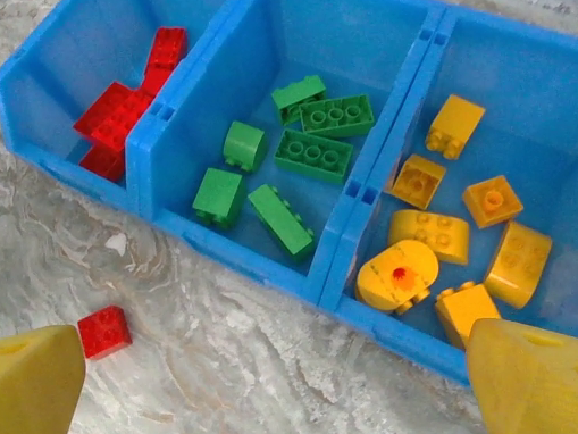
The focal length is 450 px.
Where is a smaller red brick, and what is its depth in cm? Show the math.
Position in the image: (103, 330)
Edges: (94, 312), (112, 351)
Size in pixels = √((112 − 94)² + (351 − 312)²) = 43 px
Actual size ≈ 3.5 cm
Distance from the camera = focal length × actual size ÷ size in pixels = 450 × 3.5 ÷ 43 = 36.6 cm
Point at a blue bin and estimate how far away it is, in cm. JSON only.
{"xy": [306, 22], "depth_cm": 40.3}
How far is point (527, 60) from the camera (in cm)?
32.8
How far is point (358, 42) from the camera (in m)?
0.393
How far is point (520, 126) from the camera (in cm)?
38.5
